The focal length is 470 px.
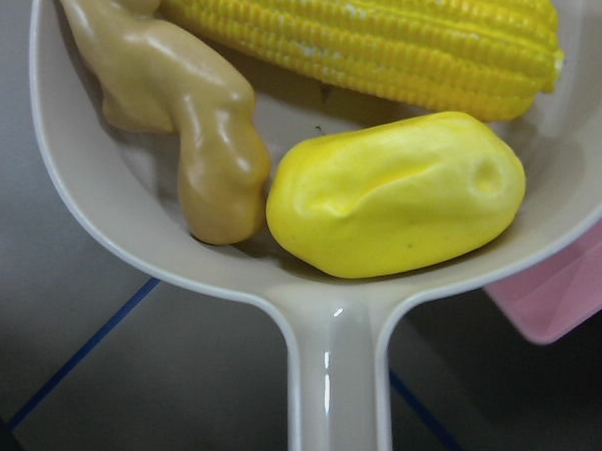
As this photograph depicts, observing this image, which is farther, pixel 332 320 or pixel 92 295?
pixel 92 295

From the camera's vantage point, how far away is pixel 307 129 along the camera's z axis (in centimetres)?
19.7

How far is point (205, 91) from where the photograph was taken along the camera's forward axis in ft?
0.514

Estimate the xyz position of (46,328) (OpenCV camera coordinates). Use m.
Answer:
(-0.291, 0.118, 0.537)

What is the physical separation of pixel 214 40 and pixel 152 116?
39mm

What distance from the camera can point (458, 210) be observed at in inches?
5.75

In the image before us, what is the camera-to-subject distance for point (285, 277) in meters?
0.162

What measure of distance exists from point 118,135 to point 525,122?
6.34 inches

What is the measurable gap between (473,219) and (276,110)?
0.309 ft

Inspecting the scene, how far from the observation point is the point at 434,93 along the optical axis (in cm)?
16.4

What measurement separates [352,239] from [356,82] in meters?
0.059

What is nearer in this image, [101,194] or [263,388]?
[101,194]

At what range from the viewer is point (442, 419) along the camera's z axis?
42.7cm

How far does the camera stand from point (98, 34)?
0.158m

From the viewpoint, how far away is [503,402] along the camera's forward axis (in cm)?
41.4

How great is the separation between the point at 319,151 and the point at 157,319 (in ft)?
1.314

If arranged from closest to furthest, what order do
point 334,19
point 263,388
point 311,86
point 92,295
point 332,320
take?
point 332,320 < point 334,19 < point 311,86 < point 263,388 < point 92,295

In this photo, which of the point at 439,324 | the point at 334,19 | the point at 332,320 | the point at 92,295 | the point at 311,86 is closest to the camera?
the point at 332,320

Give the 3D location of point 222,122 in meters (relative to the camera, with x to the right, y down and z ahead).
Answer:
(-0.026, -0.035, 0.158)

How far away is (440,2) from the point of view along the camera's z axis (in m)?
0.150

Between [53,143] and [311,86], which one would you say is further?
[311,86]

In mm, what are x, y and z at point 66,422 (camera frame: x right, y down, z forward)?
(-267, 224, 531)
